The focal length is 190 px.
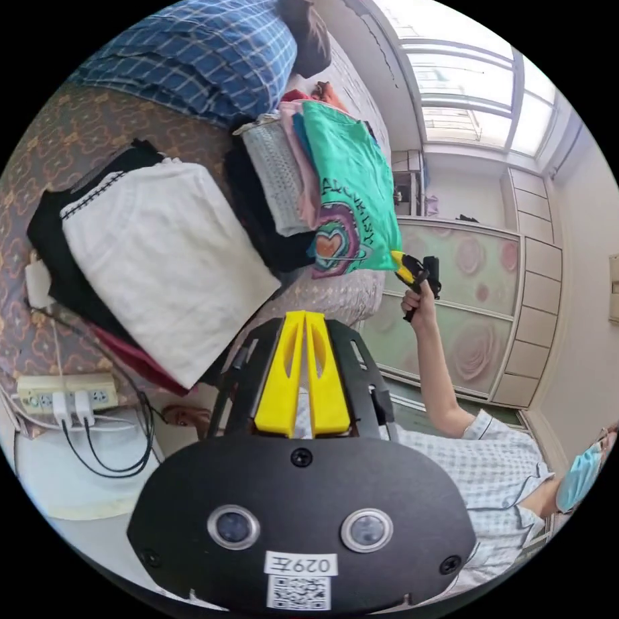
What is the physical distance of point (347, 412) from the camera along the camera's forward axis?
6.6 cm

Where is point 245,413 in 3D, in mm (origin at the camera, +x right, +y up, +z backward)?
(-24, -39, -62)

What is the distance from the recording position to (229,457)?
0.04 m

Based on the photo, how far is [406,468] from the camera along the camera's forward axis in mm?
40

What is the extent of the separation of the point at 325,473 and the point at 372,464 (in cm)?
1.4

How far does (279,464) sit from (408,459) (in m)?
0.04

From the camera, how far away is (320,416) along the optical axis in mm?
64

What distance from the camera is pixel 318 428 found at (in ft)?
0.20

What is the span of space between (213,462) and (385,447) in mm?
53

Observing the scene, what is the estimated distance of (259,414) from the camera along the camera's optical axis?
63mm

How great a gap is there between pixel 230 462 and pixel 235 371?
0.139 feet

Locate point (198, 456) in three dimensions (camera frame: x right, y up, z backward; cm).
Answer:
(-3.4, -4.5, -4.1)

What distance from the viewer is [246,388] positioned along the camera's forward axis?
7.2cm

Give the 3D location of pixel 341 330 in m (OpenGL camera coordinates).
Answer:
(0.018, -0.012, -0.107)

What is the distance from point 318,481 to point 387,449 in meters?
0.02

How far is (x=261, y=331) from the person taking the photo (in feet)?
0.34

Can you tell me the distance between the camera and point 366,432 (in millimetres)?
57
